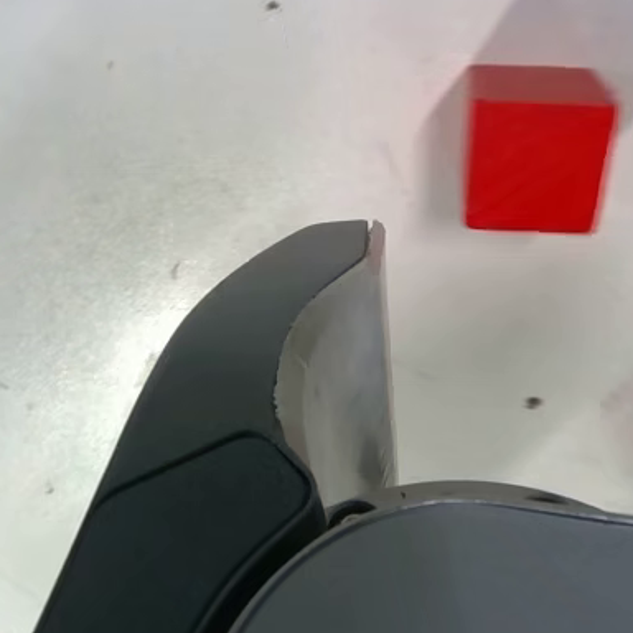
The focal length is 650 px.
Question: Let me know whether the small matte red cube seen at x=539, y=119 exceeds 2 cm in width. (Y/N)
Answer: Y.

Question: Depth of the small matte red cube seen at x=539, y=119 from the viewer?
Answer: Somewhere near 173 mm.

